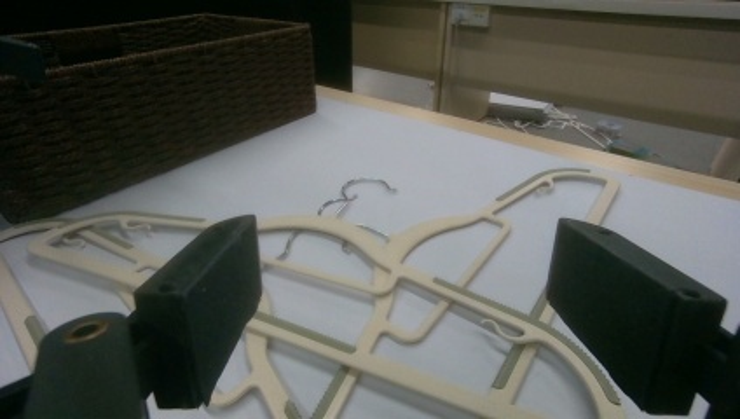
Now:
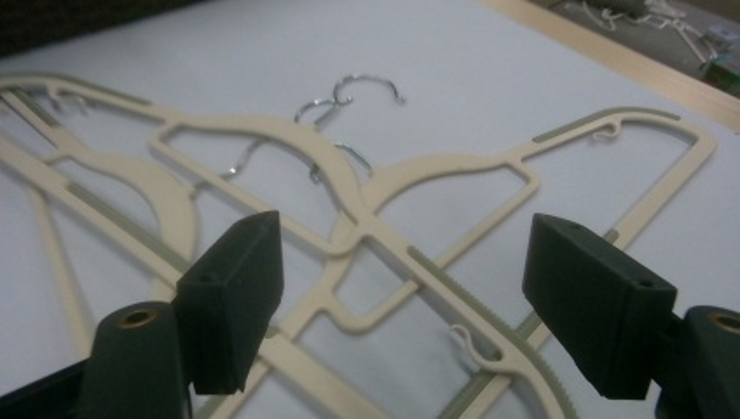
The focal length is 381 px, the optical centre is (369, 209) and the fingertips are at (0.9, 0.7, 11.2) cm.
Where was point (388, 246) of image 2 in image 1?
[419, 281]
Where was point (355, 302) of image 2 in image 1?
[405, 323]
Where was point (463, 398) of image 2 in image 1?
[505, 369]
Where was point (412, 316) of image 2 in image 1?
[450, 325]
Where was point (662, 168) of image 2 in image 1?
[590, 203]
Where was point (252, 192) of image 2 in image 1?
[303, 265]
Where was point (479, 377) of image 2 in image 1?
[512, 351]
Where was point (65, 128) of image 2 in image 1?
[137, 248]
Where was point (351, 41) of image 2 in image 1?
[343, 158]
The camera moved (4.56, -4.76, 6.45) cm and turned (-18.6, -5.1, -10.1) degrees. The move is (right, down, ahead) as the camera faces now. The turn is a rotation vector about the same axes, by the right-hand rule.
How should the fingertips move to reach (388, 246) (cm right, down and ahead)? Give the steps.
Match in image 1: (419, 281)
Lens distortion: small
With the camera's turn undone = (419, 281) rotated by (18.6, 5.1, 10.1) degrees = (451, 168)
Parallax in y = 168 − 246 = -78 px
Pixels from centre = 168 − 209 = -41 px
Depth = (focal length × move down − pixels from centre × move ahead) ÷ parallax = (381 × (-4.76) − (-41) × 6.45) ÷ (-78) = (-1813.56 − (-264.45)) ÷ (-78) = -1549.11 ÷ (-78) = 19.9 cm
Right of the camera = (x − centre x) × depth ÷ focal length = (388 − 369) × 19.9 ÷ 381 = 1.0 cm
Down from the camera = (y − centre y) × depth ÷ focal length = (246 − 209) × 19.9 ÷ 381 = 1.9 cm
Offset = (right, down, depth) − fingertips = (1.0, 1.9, 19.9) − (0.9, 0.7, 11.2) = (0.1, 1.2, 8.7) cm
If I closed now, would that point be between the fingertips? no
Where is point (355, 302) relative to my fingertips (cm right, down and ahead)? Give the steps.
Match in image 1: (405, 323)
Lens distortion: small
With the camera's turn undone = (405, 323) rotated by (18.6, 5.1, 10.1) degrees = (428, 204)
Parallax in y = 204 − 302 = -98 px
Pixels from centre = 204 − 209 = -5 px
Depth = (focal length × move down − pixels from centre × move ahead) ÷ parallax = (381 × (-4.76) − (-5) × 6.45) ÷ (-98) = (-1813.56 − (-32.25)) ÷ (-98) = -1781.31 ÷ (-98) = 18.2 cm
Right of the camera = (x − centre x) × depth ÷ focal length = (355 − 369) × 18.2 ÷ 381 = -0.7 cm
Down from the camera = (y − centre y) × depth ÷ focal length = (302 − 209) × 18.2 ÷ 381 = 4.4 cm
Offset = (right, down, depth) − fingertips = (-0.7, 4.4, 18.2) − (0.9, 0.7, 11.2) = (-1.6, 3.7, 7.0) cm
If I closed now, would that point be between the fingertips? no
